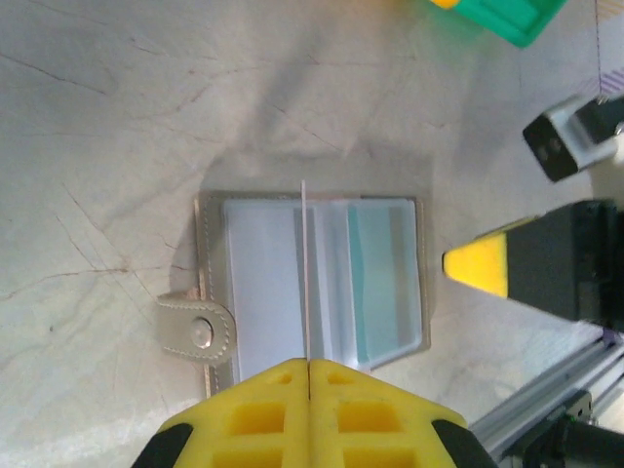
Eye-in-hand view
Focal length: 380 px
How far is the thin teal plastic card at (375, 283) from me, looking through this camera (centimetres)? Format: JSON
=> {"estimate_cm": 22.2}
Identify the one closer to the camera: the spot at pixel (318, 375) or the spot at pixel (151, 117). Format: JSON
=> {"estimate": "spot at pixel (318, 375)"}
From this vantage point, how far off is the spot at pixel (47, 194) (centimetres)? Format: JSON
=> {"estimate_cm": 13.2}
